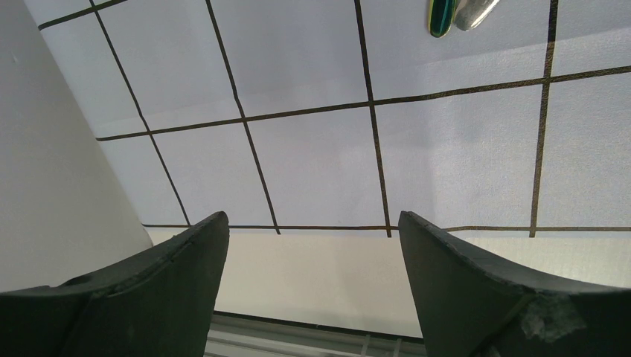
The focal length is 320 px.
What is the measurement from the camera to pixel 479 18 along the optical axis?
143mm

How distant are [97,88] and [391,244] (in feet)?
0.783

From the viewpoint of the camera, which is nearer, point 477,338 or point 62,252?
point 477,338

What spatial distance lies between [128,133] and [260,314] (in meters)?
0.196

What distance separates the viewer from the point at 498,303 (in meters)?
0.068

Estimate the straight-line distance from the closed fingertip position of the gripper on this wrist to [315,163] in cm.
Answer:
6.2

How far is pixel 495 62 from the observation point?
0.489 feet

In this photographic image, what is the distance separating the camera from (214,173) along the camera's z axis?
9.24 inches

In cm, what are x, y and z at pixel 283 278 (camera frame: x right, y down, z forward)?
(-2.8, 8.3, 26.7)

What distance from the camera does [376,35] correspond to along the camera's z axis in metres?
0.159

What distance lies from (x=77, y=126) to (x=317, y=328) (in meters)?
0.289

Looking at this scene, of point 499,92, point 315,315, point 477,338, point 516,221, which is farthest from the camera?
point 315,315

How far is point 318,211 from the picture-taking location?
0.222m

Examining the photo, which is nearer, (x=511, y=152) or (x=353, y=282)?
(x=511, y=152)

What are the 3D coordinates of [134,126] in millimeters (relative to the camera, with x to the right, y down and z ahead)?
(-136, -40, 237)

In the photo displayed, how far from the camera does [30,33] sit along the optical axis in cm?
25.3

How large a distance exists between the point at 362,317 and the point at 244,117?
18.2 centimetres

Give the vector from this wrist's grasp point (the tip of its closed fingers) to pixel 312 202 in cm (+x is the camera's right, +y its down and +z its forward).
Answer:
(-0.1, -0.2, 7.1)

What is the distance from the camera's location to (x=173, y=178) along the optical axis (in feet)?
0.822

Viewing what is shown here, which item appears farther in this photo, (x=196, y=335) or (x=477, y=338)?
(x=196, y=335)

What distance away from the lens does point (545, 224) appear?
17.8cm

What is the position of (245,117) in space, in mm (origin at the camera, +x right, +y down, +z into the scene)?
(-46, -40, 205)

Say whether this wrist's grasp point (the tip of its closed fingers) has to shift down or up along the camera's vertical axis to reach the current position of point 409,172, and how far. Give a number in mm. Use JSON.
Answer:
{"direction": "up", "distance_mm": 22}

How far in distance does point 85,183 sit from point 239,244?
161 mm

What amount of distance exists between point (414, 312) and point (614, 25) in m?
0.203

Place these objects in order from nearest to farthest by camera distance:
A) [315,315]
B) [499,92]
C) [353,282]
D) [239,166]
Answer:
[499,92] → [239,166] → [353,282] → [315,315]

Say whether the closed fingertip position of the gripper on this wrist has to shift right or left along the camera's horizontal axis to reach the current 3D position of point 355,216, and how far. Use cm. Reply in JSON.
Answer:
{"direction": "right", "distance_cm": 2.7}
